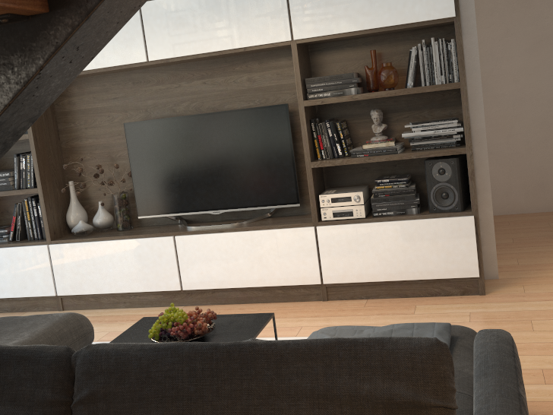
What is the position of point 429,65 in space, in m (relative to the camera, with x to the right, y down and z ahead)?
(0.94, -0.87, 4.06)

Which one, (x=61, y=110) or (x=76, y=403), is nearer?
(x=76, y=403)

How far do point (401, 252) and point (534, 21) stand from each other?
2.95 metres

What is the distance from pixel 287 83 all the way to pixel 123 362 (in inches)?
141

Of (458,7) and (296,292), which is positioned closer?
(458,7)

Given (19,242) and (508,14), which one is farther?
(508,14)

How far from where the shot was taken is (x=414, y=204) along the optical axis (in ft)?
13.8

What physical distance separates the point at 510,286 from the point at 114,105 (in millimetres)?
3025

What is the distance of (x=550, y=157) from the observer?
6.05 meters

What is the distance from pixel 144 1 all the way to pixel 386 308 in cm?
347

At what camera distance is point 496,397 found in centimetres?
150

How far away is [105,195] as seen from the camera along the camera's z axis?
488 centimetres

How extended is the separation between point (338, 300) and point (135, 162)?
1.74 meters

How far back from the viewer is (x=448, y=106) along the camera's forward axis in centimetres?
428

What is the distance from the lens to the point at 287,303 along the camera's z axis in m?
4.50

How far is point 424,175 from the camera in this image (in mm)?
4412

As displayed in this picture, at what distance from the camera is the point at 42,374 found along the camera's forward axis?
47.2 inches

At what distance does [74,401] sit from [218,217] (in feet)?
12.2

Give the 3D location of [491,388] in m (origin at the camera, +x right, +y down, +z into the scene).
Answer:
(0.49, 0.41, 1.55)

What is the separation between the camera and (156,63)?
4.45m

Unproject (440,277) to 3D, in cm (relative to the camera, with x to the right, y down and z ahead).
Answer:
(102, 44, 418)

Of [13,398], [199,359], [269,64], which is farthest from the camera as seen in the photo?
[269,64]

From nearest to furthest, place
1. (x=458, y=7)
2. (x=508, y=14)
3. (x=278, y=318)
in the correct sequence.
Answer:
(x=458, y=7) → (x=278, y=318) → (x=508, y=14)
